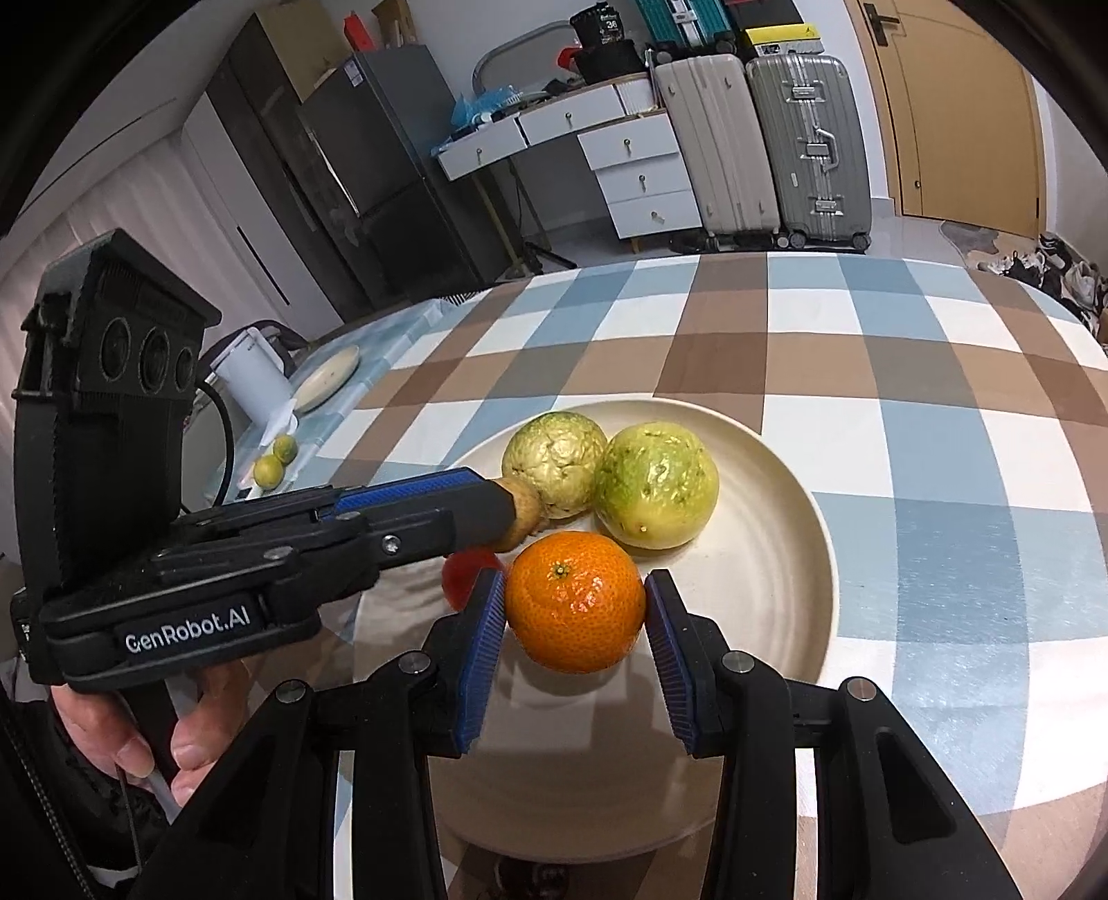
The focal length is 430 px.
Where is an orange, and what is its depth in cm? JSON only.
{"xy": [575, 598], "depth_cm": 10.9}
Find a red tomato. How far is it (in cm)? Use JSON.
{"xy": [463, 567], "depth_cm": 17.2}
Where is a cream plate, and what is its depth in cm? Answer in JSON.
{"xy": [579, 770], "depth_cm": 12.8}
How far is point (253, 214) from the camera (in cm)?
218.0
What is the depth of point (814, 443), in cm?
18.9
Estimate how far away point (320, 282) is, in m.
2.672
